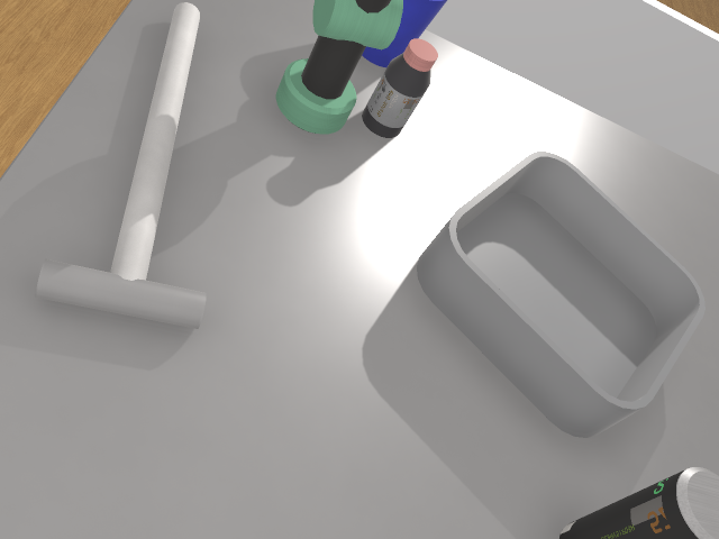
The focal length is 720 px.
When you look at this photo, can you tell me which of the two, the spot at column 713, row 385 or the hammer near column 140, row 209, is positioned farther away from the camera that took it?
the spot at column 713, row 385

When you look at this photo, can you tell me which of the two, the spot at column 670, row 208 or the spot at column 665, row 426, is positioned farther away from the camera that took it?
the spot at column 670, row 208

When you look at this photo, can you tell me which of the two, the spot at column 101, row 292 or the bin near column 564, row 291, is positioned farther away from the camera that took it?
the bin near column 564, row 291

When you look at this photo, can you tell me which of the two, the spot at column 490, row 509 or the bottle near column 400, row 89, is positioned farther away from the camera that took it?
the bottle near column 400, row 89

When you look at this photo, can you tell me which of the two, the spot at column 594, row 535 or the spot at column 92, row 113, is positioned farther away from the camera that took it?
the spot at column 92, row 113

Calculate the distance from the bottle near column 400, row 89 to the bin near column 564, row 291. In inches, please.
9.9 inches

how far apart the hammer near column 140, row 209 and the spot at column 670, row 208
In inches, please.
24.9 inches

what's the real distance the spot at column 101, row 292 to the spot at column 665, row 426
In inches, please.
19.8 inches

